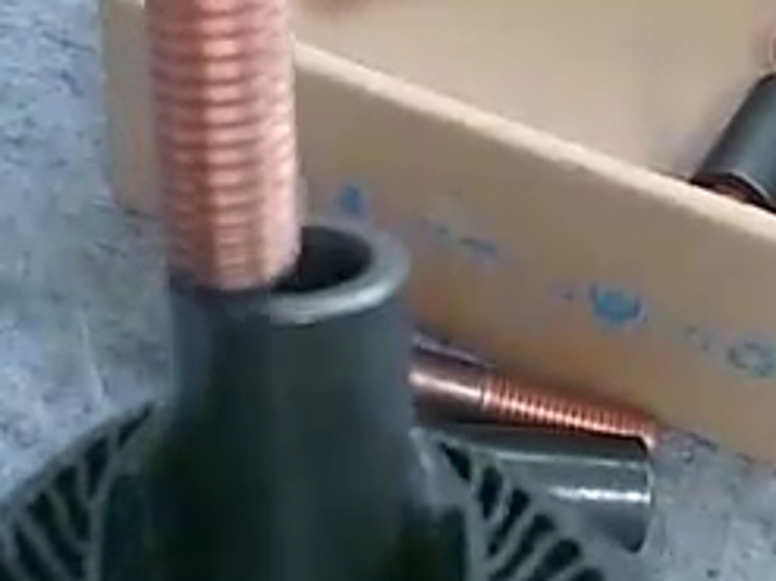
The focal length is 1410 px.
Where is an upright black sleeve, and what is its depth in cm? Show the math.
Position in the image: (300, 472)
Edges: (171, 466), (422, 466)
Apparent size = 422 - 171 = 251 px
Physical size ≈ 1.9 cm
Distance from the camera = focal length · physical size / apparent size = 1410 · 1.9 / 251 = 10.7 cm
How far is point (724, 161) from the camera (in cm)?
25.5
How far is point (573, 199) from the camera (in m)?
0.211
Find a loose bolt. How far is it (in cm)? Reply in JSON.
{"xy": [551, 406], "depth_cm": 23.0}
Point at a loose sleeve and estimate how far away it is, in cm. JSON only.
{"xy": [626, 500], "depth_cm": 21.8}
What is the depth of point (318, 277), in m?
0.103
